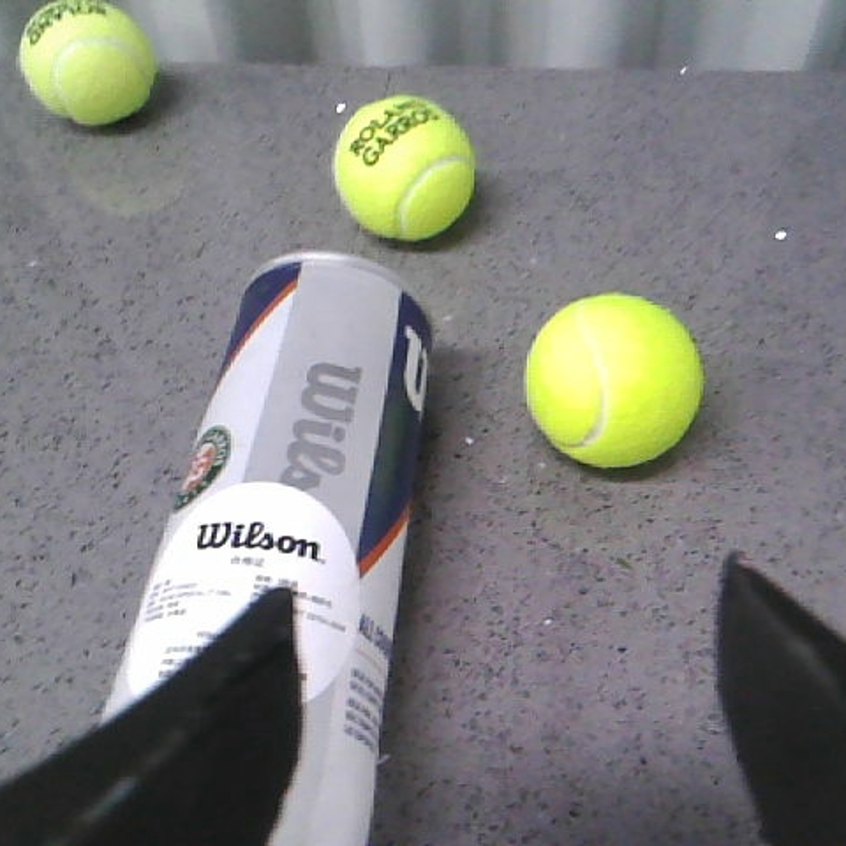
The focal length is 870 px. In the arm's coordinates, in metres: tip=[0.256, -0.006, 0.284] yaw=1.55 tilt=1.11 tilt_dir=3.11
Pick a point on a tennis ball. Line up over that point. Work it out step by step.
Tennis ball: pixel (614, 369)
Going straight down, the gripper lands: below the picture
Error right in the picture ~ 0.041 m
Error up in the picture ~ 0.163 m
Picture right, in the arm's axes = (cos(yaw), sin(yaw)) = (cos(1.55), sin(1.55)) = (0.021, 1.000)
Picture up, in the arm's axes = (-sin(yaw), cos(yaw)) = (-1.000, 0.021)
Move = error right * picture right + error up * picture up = 0.041 * (0.021, 1.000) + 0.163 * (-1.000, 0.021) = (-0.162, 0.044) m
Target = tip + move = (0.256, -0.006) + (-0.162, 0.044) = (0.094, 0.038) m
Length of the move = sqrt((-0.162)**2 + 0.044**2) = 0.168 m
Already lined up (within 0.02 m)? 0.168 >= 0.02, so no
